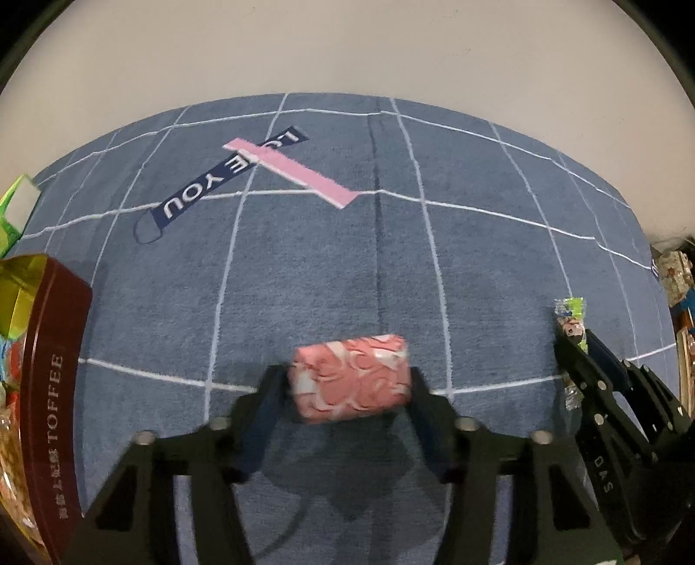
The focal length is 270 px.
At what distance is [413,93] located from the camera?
0.749ft

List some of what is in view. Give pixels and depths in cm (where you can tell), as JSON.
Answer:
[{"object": "pink patterned snack packet", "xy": [352, 384], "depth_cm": 10.2}, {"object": "dark red toffee tin", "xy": [47, 391]}, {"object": "rug", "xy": [478, 270], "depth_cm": 15.3}, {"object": "green box", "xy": [17, 204]}, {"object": "pink strip", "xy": [291, 172], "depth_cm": 17.5}]

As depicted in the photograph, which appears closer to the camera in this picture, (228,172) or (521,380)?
(521,380)

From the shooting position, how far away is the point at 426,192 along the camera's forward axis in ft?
0.575

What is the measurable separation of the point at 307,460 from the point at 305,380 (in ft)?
0.142

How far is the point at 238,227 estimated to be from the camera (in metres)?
0.154

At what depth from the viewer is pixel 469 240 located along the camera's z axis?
16.2 centimetres

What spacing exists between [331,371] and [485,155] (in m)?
0.246

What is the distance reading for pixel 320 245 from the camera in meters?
0.152

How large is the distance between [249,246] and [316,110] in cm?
16.9

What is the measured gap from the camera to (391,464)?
0.109 meters

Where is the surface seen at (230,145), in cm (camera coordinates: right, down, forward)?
(-9.7, -13.3, 18.8)

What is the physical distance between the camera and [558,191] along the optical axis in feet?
0.669

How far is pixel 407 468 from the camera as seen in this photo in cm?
10.9

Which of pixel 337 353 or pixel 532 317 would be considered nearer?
pixel 337 353

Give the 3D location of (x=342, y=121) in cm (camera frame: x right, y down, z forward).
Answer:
(-0.1, -16.3, 20.6)

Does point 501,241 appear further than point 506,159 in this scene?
No

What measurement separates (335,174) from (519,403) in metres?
0.193
